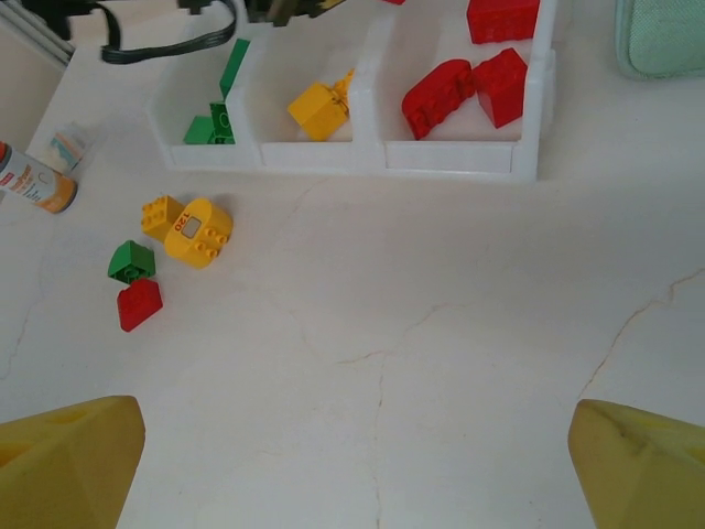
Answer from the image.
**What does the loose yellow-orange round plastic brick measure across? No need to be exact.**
5cm

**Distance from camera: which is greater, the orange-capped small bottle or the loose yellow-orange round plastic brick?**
the orange-capped small bottle

